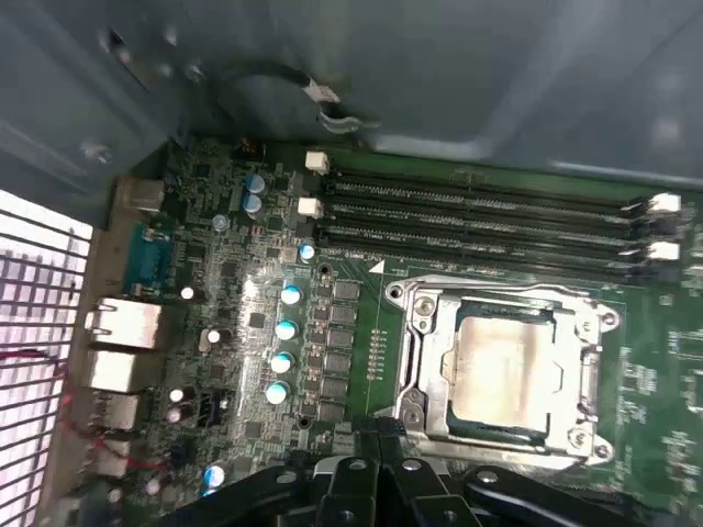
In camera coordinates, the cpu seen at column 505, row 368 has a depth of 18 cm.
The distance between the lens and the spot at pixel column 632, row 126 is 16 cm.
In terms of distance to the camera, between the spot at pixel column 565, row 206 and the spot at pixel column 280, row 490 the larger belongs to the spot at pixel column 565, row 206.
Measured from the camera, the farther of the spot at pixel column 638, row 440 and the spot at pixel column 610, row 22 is the spot at pixel column 638, row 440.
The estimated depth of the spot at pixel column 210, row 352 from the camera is 19 cm.
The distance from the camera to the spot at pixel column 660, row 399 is 19 cm.
